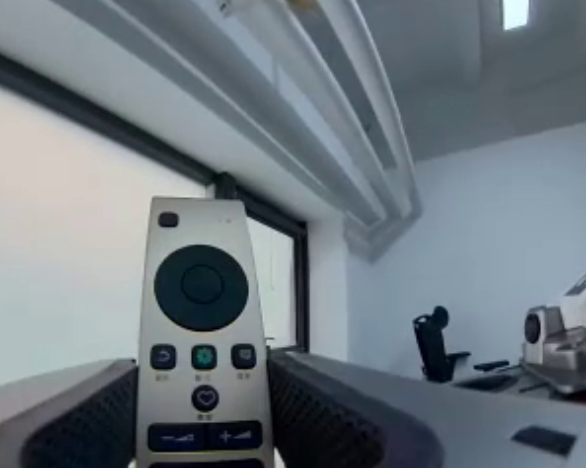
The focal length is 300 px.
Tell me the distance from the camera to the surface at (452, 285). 2.56 m, roughly.
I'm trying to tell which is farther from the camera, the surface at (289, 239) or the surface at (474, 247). That would be the surface at (474, 247).
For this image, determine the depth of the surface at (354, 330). It's about 2.07 m away.
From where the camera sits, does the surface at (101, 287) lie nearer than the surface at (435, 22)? yes
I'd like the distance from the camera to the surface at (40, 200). 0.65 m from the camera.
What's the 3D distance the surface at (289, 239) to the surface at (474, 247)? Somewhere around 1.66 m.
